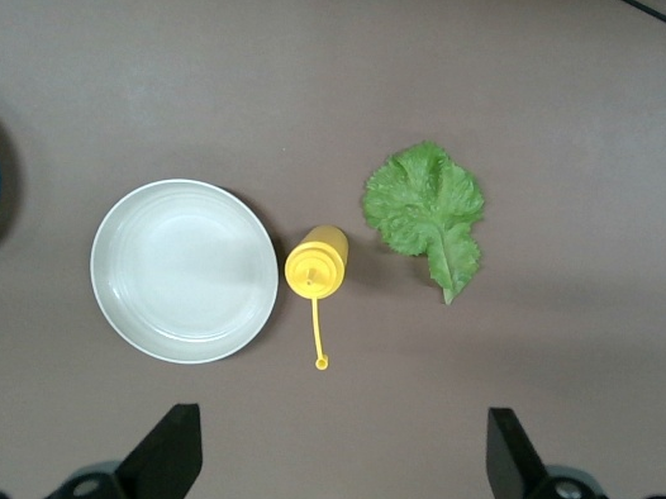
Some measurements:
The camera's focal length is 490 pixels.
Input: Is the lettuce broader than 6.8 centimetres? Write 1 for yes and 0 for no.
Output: 1
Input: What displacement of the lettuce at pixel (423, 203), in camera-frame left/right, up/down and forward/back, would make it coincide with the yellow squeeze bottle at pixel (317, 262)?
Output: left by 9.4 centimetres, then down by 5.6 centimetres, then back by 13.0 centimetres
